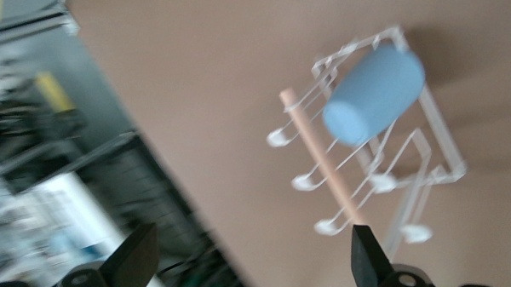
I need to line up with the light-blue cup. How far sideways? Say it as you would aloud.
Twelve centimetres to the right

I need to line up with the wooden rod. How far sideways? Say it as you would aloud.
Five centimetres to the right

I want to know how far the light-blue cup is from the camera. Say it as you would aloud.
Thirty-three centimetres

